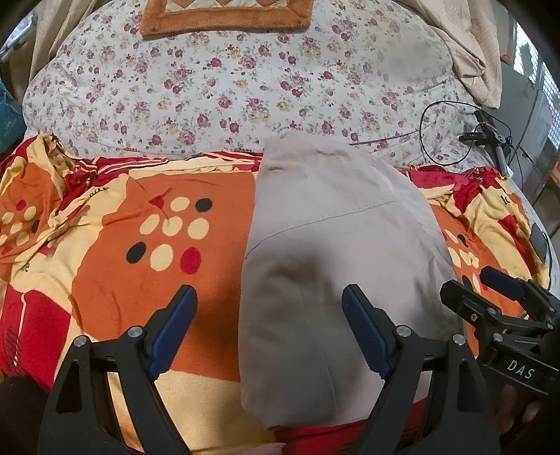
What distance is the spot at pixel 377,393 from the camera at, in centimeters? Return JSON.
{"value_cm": 8.9}
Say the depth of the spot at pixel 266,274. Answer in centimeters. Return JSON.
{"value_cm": 15.9}
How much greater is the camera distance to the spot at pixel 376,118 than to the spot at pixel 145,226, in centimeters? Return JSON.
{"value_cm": 16.4}
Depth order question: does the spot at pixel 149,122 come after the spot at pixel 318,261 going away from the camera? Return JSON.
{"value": true}
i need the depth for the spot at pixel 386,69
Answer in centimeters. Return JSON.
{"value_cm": 38.8}
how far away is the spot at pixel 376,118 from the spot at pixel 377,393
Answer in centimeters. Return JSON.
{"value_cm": 52.5}
